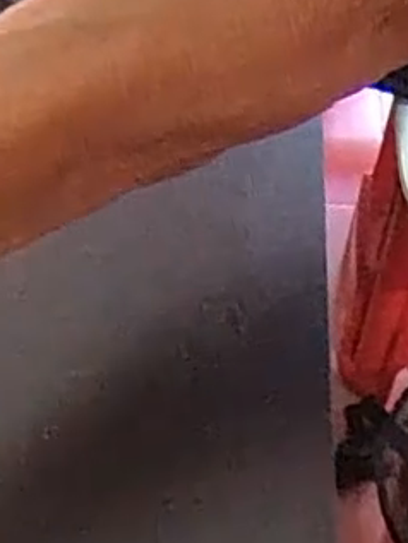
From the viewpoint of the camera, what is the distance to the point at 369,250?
1.208 metres

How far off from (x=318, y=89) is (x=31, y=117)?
92 mm

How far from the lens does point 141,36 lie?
24.1 centimetres

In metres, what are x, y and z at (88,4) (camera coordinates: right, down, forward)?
(-0.028, -0.065, 0.240)

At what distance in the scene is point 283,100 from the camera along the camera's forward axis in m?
0.272

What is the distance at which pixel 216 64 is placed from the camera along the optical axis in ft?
0.823

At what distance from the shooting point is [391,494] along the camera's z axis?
31.53 inches

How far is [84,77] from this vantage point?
9.19 inches

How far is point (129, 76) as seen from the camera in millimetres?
239

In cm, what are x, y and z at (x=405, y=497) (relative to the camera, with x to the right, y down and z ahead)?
(15.6, 17.3, 78.5)

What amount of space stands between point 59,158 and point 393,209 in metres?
0.977

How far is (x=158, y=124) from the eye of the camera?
0.829ft

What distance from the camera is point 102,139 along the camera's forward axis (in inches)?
9.69

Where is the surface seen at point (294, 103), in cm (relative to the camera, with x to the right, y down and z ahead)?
(2.5, -4.7, 27.7)

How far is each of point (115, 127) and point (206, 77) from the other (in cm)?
2.7

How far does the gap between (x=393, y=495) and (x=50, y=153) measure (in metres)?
0.628
